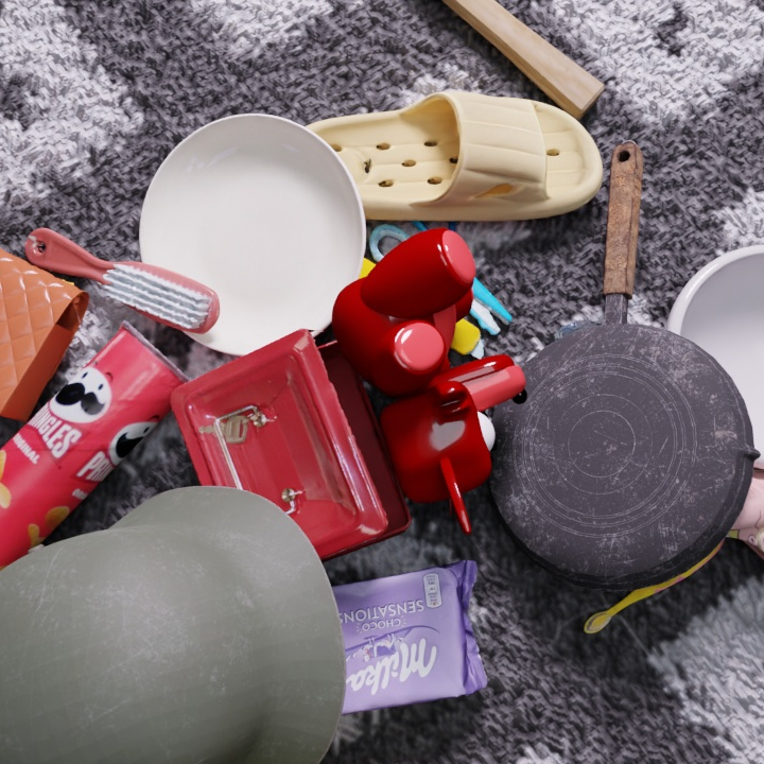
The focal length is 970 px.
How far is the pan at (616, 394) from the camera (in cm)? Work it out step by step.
Edge pixels: (642, 162), (491, 494)
Physical size across the view ~ 27.4 cm
Size in pixels = sqrt((642 - 491)**2 + (494 - 162)**2) = 365 px
Distance from the camera = focal length * physical size / size in pixels = 970 * 27.4 / 365 = 72.8 cm
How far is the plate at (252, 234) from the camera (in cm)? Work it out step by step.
Edge pixels: (245, 114), (245, 355)
Physical size across the view ~ 18.5 cm
Size in pixels = 355 - 114 = 241 px
Distance from the camera = focal length * physical size / size in pixels = 970 * 18.5 / 241 = 74.5 cm
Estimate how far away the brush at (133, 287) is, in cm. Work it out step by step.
Edge pixels: (25, 240), (218, 318)
Physical size across the view ~ 15.8 cm
Size in pixels = sqrt((218 - 25)**2 + (318 - 240)**2) = 208 px
Distance from the camera = focal length * physical size / size in pixels = 970 * 15.8 / 208 = 73.7 cm
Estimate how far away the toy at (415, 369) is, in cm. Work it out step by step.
Edge pixels: (358, 280), (468, 533)
Physical size across the view ~ 19.5 cm
Size in pixels = sqrt((468 - 358)**2 + (533 - 280)**2) = 276 px
Distance from the camera = focal length * physical size / size in pixels = 970 * 19.5 / 276 = 68.5 cm
